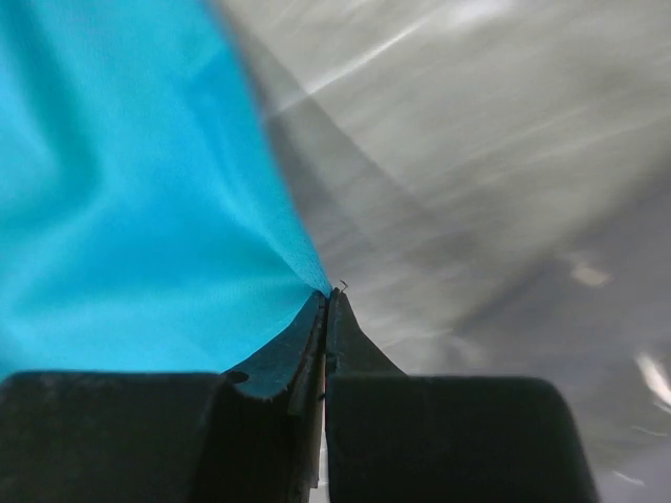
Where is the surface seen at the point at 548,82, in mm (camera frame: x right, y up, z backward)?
(92, 75, -184)

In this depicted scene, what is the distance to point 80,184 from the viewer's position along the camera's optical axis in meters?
0.18

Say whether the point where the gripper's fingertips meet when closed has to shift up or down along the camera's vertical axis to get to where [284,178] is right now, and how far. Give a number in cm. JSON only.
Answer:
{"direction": "up", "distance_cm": 5.2}

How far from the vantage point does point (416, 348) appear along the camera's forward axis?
0.861 ft

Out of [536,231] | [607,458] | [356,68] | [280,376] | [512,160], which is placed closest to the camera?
[280,376]

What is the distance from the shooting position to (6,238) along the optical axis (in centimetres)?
19.5

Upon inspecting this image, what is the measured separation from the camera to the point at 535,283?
0.797ft

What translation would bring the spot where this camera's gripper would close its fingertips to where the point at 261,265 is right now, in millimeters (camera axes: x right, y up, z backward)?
(-35, 11, -52)

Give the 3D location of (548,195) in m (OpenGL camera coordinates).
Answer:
(0.107, 0.028, -0.213)

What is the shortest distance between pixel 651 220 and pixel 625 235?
0.049 feet

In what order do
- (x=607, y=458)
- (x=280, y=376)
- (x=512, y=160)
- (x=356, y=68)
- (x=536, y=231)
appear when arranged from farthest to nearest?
(x=607, y=458) → (x=536, y=231) → (x=512, y=160) → (x=356, y=68) → (x=280, y=376)

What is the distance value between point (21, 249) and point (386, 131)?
18.4 centimetres

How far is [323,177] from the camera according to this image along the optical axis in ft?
0.65

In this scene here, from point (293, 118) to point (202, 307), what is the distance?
0.355ft

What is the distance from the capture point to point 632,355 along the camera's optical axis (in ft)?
0.93

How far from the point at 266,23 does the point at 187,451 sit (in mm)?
171

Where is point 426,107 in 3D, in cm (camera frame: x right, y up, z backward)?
(3.7, 6.4, -18.5)

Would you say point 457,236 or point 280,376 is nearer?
point 280,376

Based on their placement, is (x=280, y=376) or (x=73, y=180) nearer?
(x=280, y=376)

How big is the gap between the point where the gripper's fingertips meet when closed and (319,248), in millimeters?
73

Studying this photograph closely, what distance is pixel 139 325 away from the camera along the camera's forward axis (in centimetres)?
22.2

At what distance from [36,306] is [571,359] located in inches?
12.90

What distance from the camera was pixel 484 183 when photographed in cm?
20.7

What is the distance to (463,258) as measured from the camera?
0.23 m

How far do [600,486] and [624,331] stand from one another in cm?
18.6

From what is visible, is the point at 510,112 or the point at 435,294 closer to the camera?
the point at 510,112

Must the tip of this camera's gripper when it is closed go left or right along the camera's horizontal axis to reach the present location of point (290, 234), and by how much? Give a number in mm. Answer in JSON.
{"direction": "left", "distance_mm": 20}
